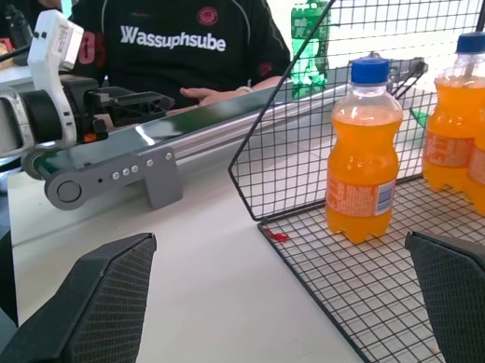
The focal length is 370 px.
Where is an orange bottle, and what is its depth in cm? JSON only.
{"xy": [368, 116], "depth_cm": 28.7}
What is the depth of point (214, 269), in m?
0.331
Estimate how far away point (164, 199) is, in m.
0.431
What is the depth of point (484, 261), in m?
0.071
